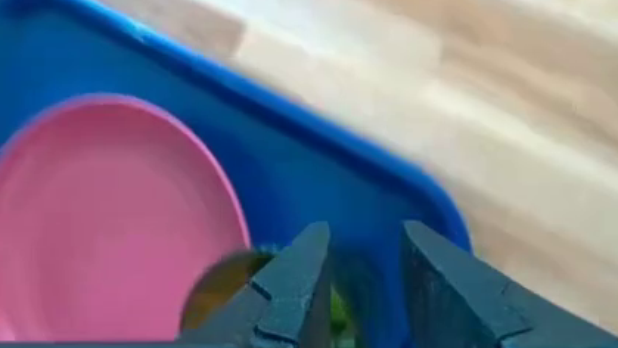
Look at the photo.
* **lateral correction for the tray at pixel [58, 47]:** left
